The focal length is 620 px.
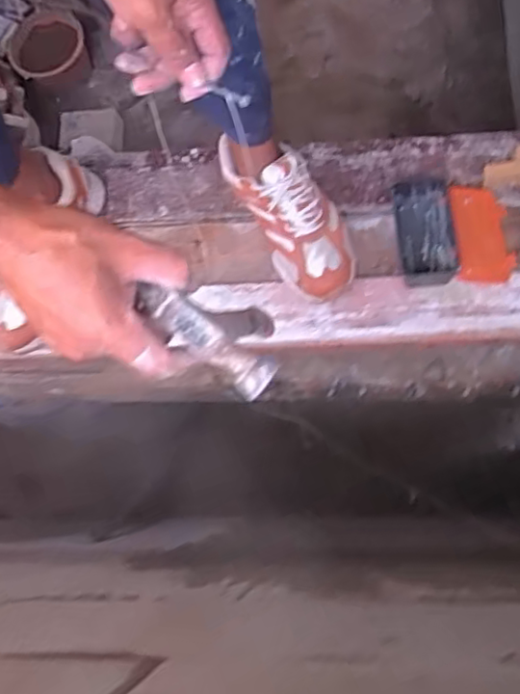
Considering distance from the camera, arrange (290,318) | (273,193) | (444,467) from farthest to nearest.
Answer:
(444,467) → (290,318) → (273,193)

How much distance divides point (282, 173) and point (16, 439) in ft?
4.927

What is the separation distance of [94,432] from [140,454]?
0.159 meters

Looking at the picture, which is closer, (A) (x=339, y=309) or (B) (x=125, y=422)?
(A) (x=339, y=309)

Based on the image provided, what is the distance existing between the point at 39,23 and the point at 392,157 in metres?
2.035

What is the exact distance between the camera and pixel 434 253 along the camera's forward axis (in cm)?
85.1

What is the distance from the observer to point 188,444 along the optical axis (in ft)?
7.278

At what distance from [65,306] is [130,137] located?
2218 millimetres

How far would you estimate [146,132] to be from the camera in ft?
7.862

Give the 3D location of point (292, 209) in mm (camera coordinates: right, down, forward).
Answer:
(43, -182, 808)

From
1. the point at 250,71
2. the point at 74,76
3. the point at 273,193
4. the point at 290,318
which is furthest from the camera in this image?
the point at 74,76

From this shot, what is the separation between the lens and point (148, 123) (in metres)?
2.392

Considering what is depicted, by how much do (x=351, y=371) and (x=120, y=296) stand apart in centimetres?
59.9

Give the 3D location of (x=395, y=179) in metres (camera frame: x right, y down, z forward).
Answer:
(0.208, -0.257, 0.916)

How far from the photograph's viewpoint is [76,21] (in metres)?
2.386

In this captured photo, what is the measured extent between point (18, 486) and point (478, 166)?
5.465 ft

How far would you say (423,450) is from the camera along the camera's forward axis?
2.094m

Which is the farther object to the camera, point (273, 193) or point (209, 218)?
point (209, 218)

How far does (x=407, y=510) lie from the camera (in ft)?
6.743

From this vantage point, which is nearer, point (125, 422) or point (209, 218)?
point (209, 218)

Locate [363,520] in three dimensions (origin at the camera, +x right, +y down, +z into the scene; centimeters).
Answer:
(33.9, 54.5, 204.9)

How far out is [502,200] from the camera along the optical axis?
0.865 meters

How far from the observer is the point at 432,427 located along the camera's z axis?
211.1 centimetres
